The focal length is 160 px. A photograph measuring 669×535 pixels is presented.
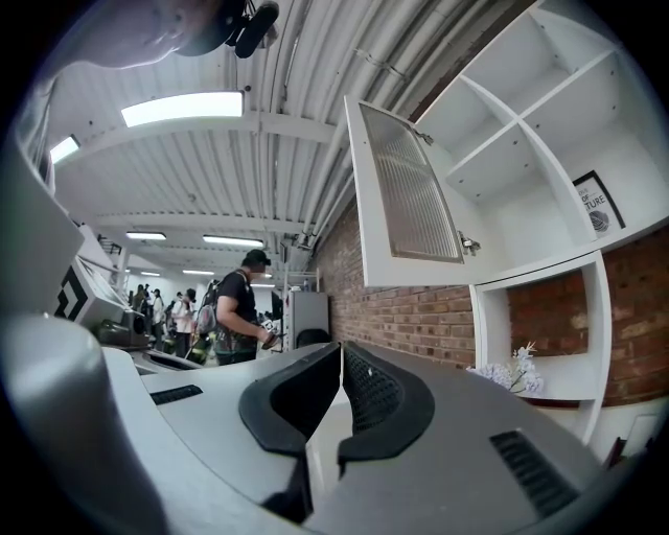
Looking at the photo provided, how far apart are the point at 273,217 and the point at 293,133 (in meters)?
1.851

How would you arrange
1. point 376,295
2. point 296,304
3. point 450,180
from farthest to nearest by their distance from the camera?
1. point 296,304
2. point 376,295
3. point 450,180

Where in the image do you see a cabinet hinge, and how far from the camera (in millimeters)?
(469, 246), 324 millimeters

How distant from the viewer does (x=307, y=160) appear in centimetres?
168.1

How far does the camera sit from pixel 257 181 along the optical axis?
6.270ft

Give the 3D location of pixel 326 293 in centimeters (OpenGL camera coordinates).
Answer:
(-21.5, -45.4, -257.0)

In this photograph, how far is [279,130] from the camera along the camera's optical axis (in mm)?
1103

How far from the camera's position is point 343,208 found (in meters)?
2.094

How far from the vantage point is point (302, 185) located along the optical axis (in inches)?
81.76

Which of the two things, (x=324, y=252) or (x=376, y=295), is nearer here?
(x=376, y=295)

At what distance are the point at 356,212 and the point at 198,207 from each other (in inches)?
114.11

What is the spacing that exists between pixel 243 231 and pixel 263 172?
174.8 centimetres

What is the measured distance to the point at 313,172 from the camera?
6.153ft

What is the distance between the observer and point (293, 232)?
3.002 metres

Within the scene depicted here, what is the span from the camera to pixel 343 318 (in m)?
1.854

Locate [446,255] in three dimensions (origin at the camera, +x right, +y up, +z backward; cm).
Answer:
(22.3, 2.1, -29.2)

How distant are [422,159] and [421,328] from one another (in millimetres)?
806

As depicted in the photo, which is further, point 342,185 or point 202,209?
point 202,209
